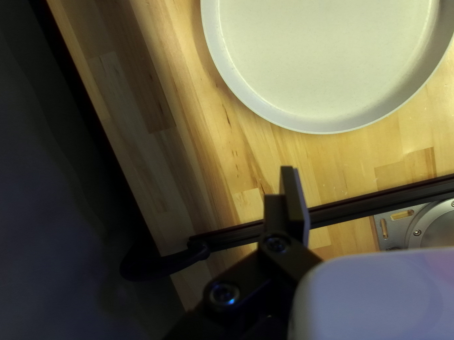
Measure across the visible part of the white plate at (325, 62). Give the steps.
Actual span ≈ 22.5 cm
Edges: (216, 66), (436, 66)
Apparent span = 436 - 216 = 220 px
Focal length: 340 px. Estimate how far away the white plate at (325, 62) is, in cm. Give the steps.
Depth = focal length * actual span / apparent span = 340 * 22.5 / 220 = 34.8 cm
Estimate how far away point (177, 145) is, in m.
0.404
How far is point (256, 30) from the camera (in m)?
0.352
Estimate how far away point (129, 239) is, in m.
0.487
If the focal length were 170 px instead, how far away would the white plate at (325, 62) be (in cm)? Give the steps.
Depth = focal length * actual span / apparent span = 170 * 22.5 / 220 = 17.4 cm
